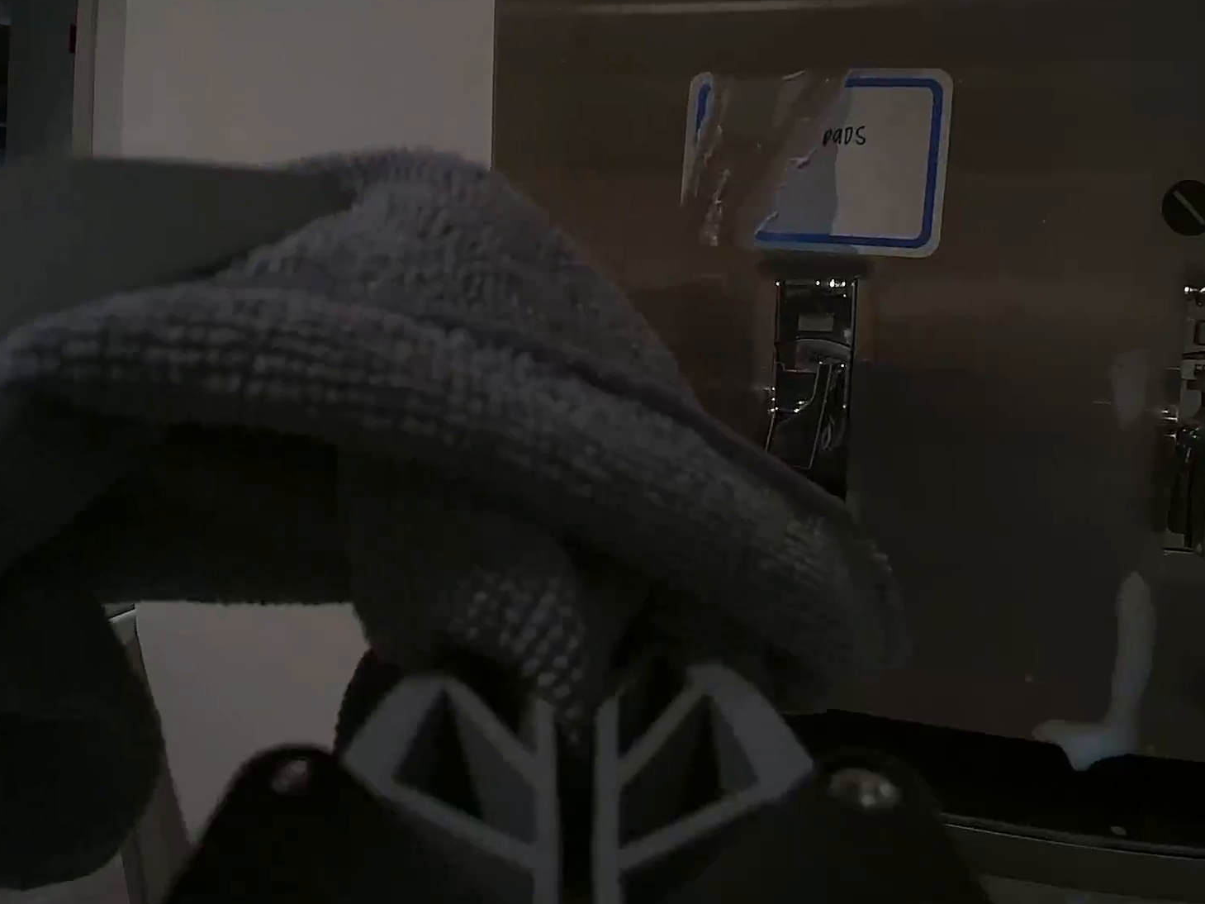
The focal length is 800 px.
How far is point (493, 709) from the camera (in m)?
0.098
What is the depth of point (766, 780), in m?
0.078
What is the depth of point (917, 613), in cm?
25.7
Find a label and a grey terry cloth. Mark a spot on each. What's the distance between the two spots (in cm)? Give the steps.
Label: at (864, 179), depth ≈ 25.2 cm
Grey terry cloth: at (409, 413), depth ≈ 9.0 cm
Difference in the image plane ≈ 13.3 cm
Depth difference = 25.2 − 9.0 = 16.2 cm
Distance = √(difference in the image plane² + depth difference²) = √(13.3² + 16.2²) = 21.0 cm
